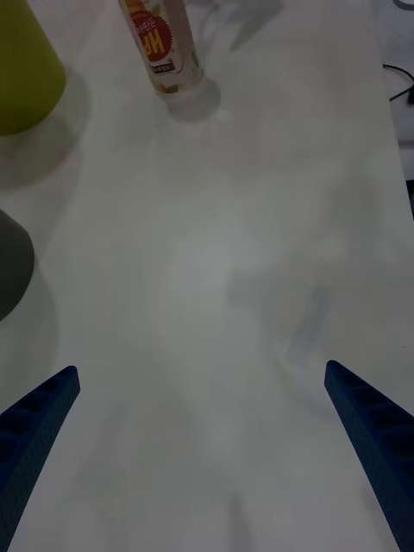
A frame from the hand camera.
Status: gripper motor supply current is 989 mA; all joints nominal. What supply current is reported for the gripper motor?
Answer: 989 mA
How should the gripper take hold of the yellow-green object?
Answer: Gently, by its sides
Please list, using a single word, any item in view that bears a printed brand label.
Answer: Bottle
what is distance of the green bin seen at (21, 69) to the camera
(in meters)
Answer: approximately 0.433 m
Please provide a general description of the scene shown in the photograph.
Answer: The photograph shows a pale, glossy surface viewed from above, with two dark blue gripper jaws at the lower corners. A bottle with a red label stands near the top, while a yellow-green object and a dark grey object are partly visible at the left edge. Much of the surface is empty.
